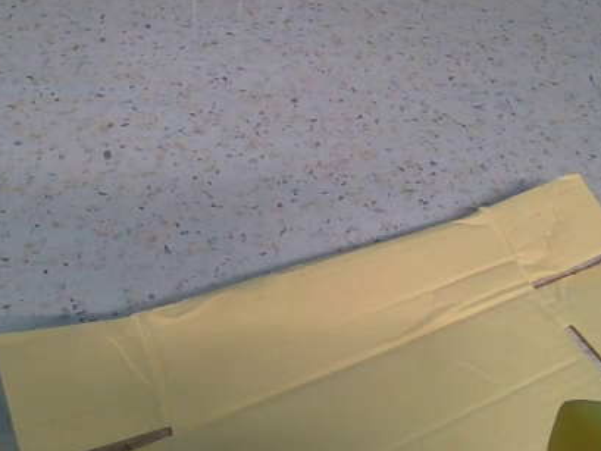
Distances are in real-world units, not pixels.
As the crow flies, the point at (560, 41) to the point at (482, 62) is 6.6 cm.
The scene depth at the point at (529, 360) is 20.3 cm.
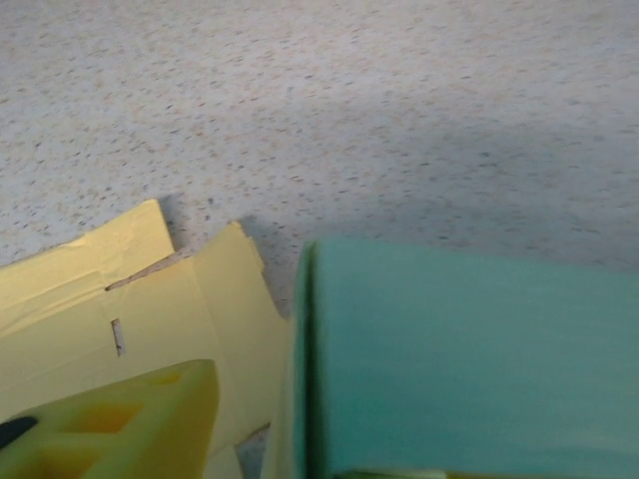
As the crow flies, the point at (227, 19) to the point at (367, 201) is 21.3 cm.
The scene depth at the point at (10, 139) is 26.9 cm.
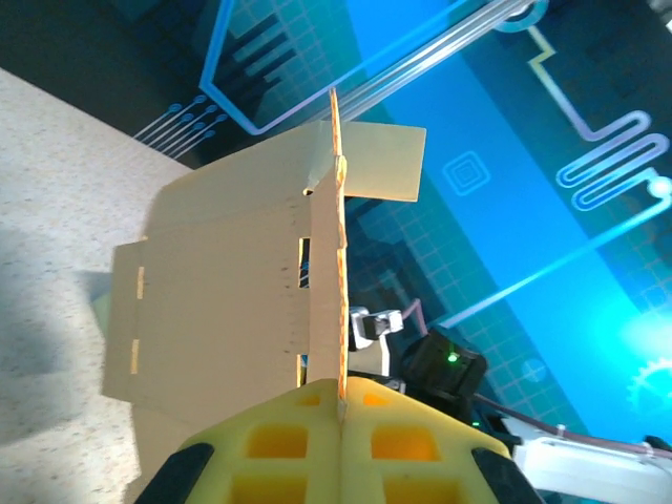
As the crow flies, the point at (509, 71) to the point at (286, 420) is 93.5 cm.
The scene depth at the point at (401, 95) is 88.0 cm.
